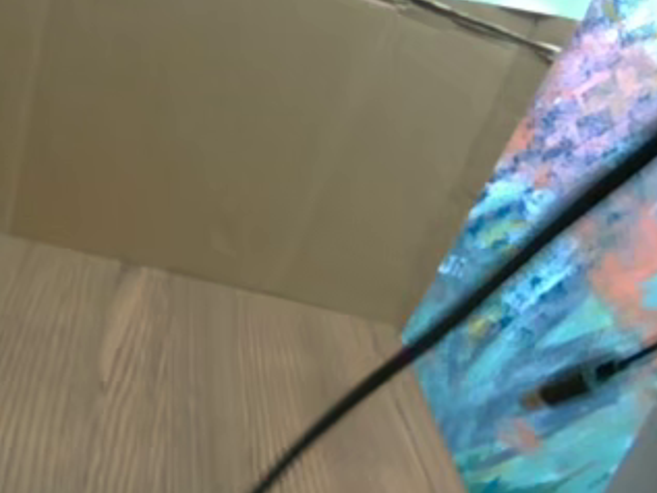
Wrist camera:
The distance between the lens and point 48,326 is 74.9 centimetres.
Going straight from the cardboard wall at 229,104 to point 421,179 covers 28.4 centimetres.
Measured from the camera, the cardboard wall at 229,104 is 85.0 centimetres away.
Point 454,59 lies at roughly 87.5 centimetres from the camera.
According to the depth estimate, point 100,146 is 84.6 centimetres from the camera.
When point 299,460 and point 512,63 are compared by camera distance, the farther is point 512,63.
